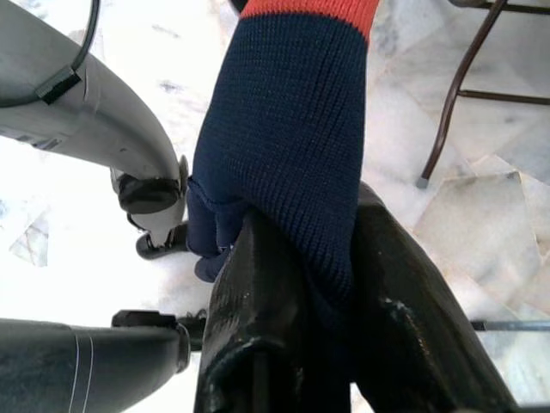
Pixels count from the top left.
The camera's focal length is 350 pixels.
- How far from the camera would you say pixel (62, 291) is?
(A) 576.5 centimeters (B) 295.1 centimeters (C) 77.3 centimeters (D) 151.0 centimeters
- (C) 77.3 centimeters
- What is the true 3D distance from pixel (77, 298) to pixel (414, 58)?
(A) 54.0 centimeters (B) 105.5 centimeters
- (B) 105.5 centimeters
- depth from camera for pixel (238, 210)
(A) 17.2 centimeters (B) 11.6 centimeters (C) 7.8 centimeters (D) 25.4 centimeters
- (C) 7.8 centimeters
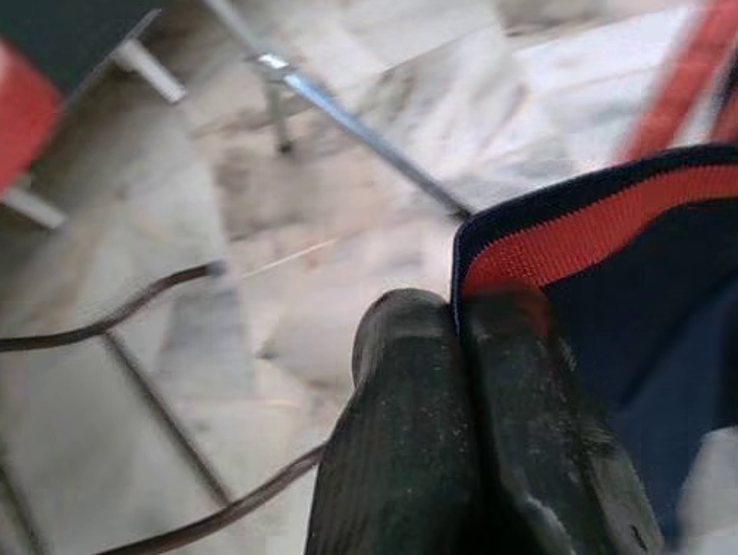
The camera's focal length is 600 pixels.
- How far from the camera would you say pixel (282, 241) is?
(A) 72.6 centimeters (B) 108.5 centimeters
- (B) 108.5 centimeters
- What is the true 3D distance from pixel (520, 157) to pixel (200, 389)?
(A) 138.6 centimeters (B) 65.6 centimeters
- (B) 65.6 centimeters
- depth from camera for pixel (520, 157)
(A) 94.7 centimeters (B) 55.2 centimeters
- (A) 94.7 centimeters
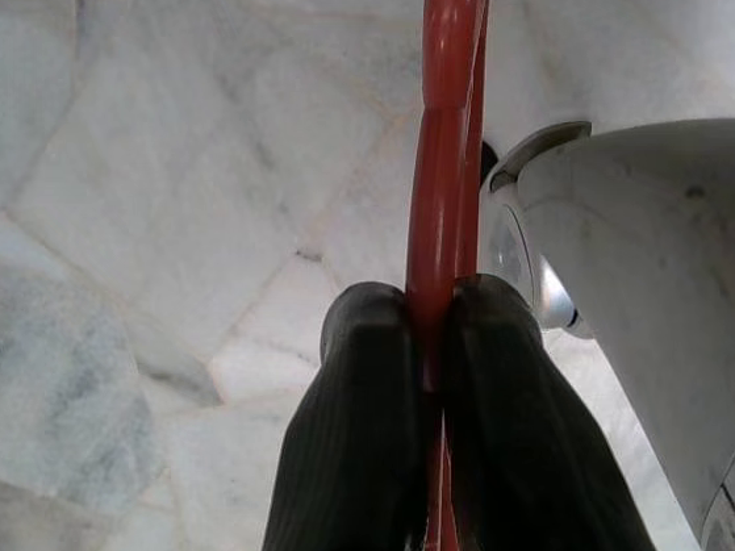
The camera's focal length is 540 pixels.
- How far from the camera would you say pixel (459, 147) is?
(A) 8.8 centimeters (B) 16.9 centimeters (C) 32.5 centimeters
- (A) 8.8 centimeters
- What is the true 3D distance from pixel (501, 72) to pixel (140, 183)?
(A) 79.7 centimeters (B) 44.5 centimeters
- (B) 44.5 centimeters
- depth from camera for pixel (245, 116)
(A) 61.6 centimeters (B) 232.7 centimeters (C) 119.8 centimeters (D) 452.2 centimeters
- (A) 61.6 centimeters
